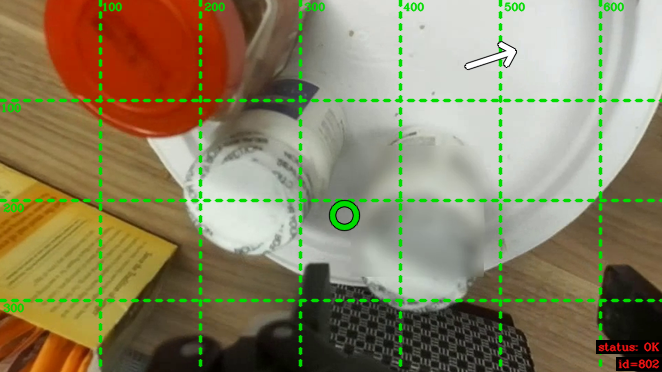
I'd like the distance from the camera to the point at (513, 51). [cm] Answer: Roughly 21.0 cm.
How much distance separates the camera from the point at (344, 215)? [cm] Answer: Roughly 24.9 cm.
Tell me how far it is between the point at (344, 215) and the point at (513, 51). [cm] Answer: Roughly 10.7 cm.
